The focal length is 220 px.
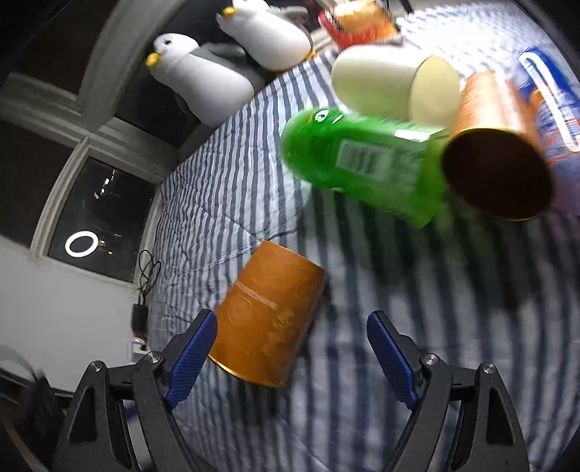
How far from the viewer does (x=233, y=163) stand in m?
0.34

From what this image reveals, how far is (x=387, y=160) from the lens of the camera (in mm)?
100

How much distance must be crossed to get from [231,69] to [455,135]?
456 millimetres

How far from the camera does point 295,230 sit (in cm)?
20.6

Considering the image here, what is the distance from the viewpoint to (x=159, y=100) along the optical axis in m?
0.47

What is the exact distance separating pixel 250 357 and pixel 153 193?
2.551 ft

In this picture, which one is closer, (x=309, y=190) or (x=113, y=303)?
(x=309, y=190)

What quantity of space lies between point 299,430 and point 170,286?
0.33 meters

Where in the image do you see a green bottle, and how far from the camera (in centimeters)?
(362, 163), 11.3 centimeters

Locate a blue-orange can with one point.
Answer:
(547,90)

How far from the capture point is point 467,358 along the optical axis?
8.9 centimetres

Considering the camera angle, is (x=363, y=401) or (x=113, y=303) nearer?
(x=363, y=401)

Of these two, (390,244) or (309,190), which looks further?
(309,190)

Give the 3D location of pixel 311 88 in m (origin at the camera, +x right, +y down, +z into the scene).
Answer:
(0.030, -0.241, 0.264)

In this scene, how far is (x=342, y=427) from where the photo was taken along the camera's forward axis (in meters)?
0.12

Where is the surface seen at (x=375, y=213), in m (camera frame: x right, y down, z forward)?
(0.063, -0.029, 0.157)

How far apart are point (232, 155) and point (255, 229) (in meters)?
0.18

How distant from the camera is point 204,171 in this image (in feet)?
1.36

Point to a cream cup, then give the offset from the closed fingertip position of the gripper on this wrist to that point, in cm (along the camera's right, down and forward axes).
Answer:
[392, 84], offset (6.4, -14.5, -2.6)

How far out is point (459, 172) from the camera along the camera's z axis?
4.00 inches
